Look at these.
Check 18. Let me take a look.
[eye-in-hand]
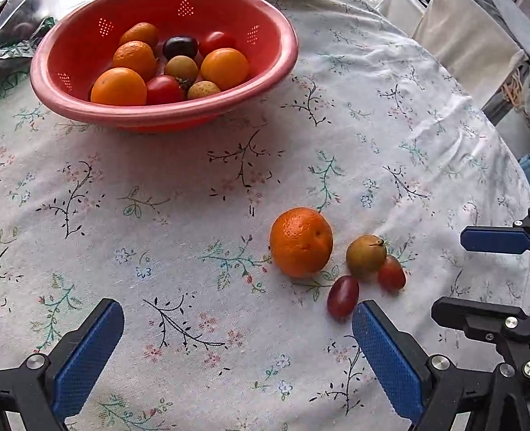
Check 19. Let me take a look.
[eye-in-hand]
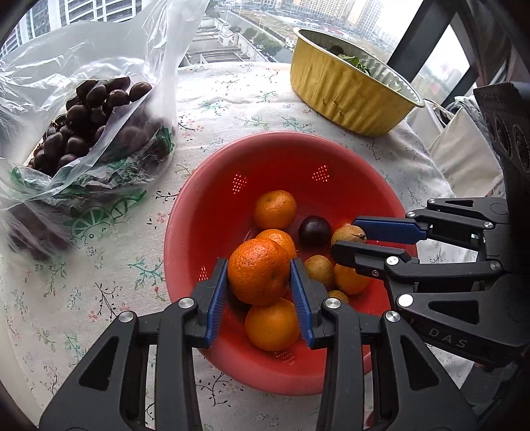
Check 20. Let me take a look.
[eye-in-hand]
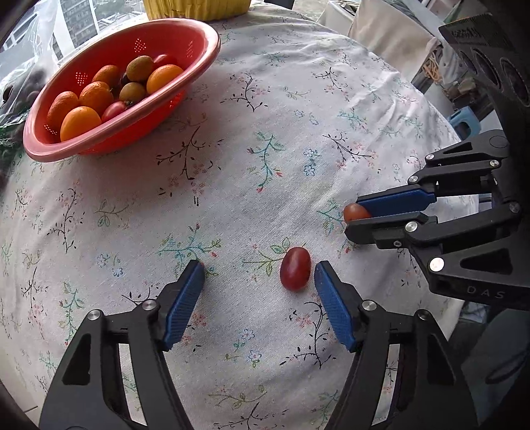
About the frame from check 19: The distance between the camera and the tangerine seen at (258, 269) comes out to 10.2 centimeters.
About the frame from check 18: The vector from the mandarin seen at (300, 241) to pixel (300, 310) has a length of 4.7 centimeters.
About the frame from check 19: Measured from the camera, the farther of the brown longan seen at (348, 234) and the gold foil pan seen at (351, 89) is the gold foil pan.
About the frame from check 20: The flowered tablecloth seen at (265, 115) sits 16.5 centimeters from the camera.
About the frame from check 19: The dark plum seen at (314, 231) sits 16.7 centimeters from the camera.
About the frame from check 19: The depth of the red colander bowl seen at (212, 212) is 14.1 centimeters.
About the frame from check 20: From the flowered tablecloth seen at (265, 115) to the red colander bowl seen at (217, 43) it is 7.7 centimeters.
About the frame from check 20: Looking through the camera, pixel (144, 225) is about 12.5 centimeters away.
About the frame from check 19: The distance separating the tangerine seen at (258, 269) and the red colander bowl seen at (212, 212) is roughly 5.8 centimeters.
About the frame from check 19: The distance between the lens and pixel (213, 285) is 9.1 centimeters.
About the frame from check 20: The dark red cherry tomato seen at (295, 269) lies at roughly 11.6 centimeters from the camera.
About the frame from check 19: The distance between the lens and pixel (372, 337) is 6.2 centimeters.
